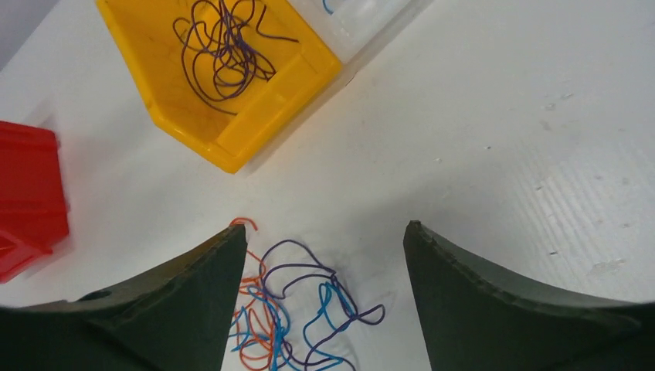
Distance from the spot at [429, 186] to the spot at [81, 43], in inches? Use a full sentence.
The spot at [81, 43] and the spot at [429, 186] sit about 19.1 inches from each other.

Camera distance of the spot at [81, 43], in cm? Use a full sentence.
In this image, the depth of the spot at [81, 43] is roughly 43.5 centimetres.

